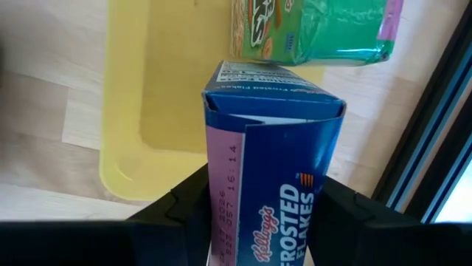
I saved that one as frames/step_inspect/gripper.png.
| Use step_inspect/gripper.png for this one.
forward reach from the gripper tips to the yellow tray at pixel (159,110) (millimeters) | 101 |
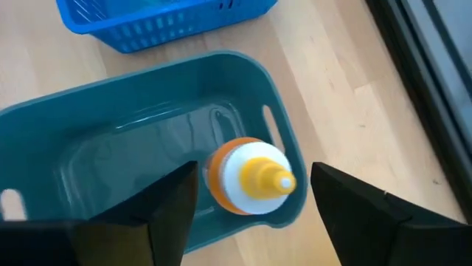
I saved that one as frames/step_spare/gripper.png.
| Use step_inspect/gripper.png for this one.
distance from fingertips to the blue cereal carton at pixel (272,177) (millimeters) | 42 |
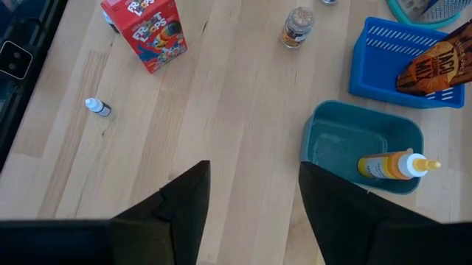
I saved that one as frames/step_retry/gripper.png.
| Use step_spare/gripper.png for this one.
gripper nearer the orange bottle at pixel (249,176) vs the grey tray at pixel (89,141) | orange bottle |
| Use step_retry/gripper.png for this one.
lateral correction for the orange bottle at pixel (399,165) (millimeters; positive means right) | 186 |
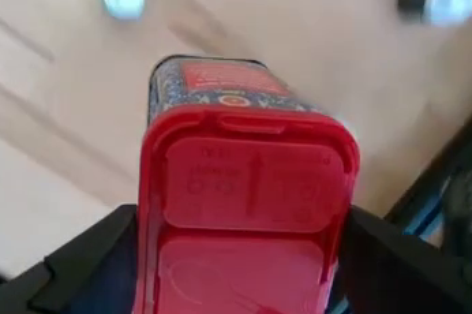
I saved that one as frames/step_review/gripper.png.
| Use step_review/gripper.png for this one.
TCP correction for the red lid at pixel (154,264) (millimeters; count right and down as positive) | (-21, 3) |
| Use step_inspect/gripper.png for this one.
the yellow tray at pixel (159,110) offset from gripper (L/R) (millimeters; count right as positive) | -75 |
